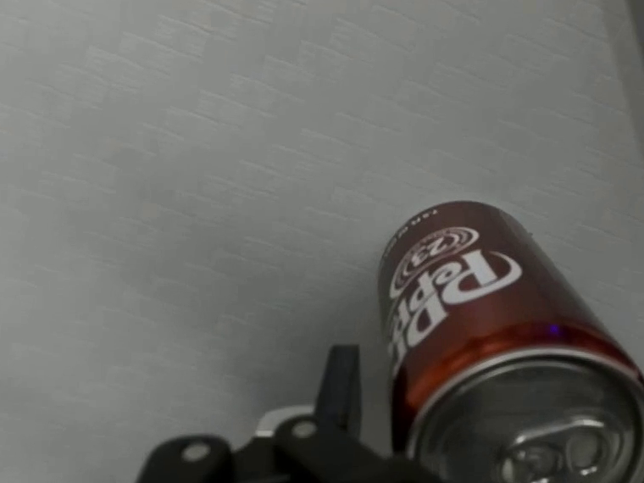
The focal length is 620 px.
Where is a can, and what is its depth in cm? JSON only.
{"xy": [523, 412], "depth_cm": 12.9}
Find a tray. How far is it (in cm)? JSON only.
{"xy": [150, 163], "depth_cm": 19.8}
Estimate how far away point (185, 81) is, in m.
0.189
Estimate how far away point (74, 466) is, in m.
0.243
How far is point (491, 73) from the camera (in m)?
0.194
